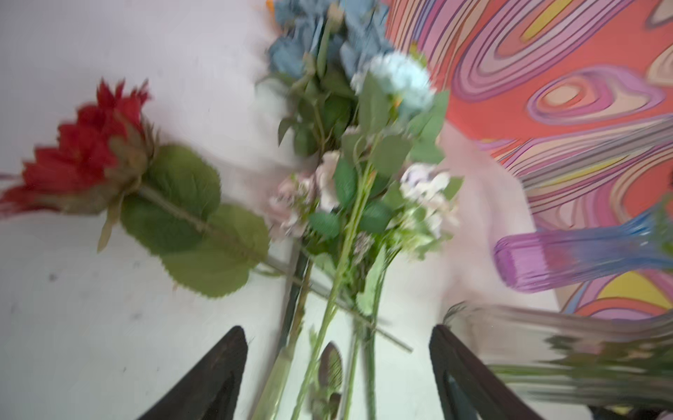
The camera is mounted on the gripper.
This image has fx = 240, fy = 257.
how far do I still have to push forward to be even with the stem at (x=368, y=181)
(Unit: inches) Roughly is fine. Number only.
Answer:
5
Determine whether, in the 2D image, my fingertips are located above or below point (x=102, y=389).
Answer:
above
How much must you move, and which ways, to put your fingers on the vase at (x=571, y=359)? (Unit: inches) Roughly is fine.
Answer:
right 10, then down 6, then forward 4
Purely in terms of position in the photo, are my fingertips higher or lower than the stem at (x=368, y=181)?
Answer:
lower
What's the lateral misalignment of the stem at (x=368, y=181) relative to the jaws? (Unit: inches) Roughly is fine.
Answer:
right 1
